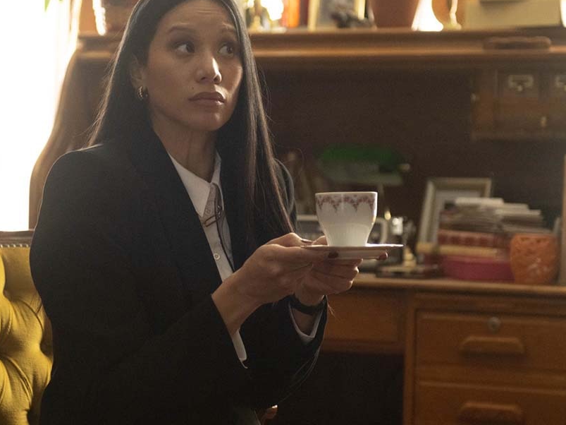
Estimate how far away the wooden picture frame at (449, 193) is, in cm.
290.8
